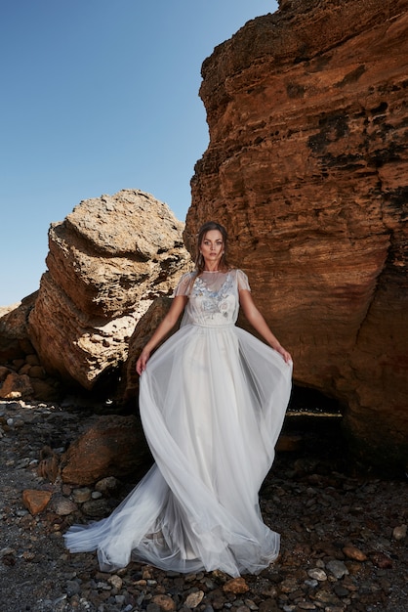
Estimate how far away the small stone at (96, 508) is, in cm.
441.0
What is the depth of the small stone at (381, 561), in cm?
339.8
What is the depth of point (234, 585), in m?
3.15
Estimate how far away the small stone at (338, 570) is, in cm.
332.0
